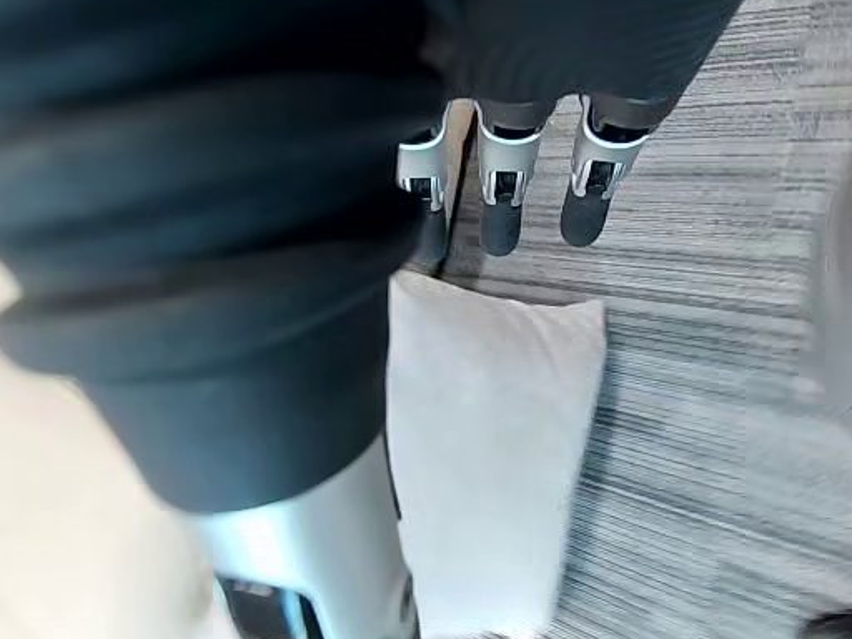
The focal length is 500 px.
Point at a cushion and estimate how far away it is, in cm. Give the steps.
Pixel: (488, 455)
Endpoints: (489, 633), (499, 298)
Span in pixels = √((499 - 489)² + (633 - 298)²) = 335 px
Real span ≈ 35.1 cm
Distance = focal length · real span / span in pixels = 500 · 35.1 / 335 = 52.4 cm
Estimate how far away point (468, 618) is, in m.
0.495
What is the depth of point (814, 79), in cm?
52.7
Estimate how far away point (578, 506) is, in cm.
58.7
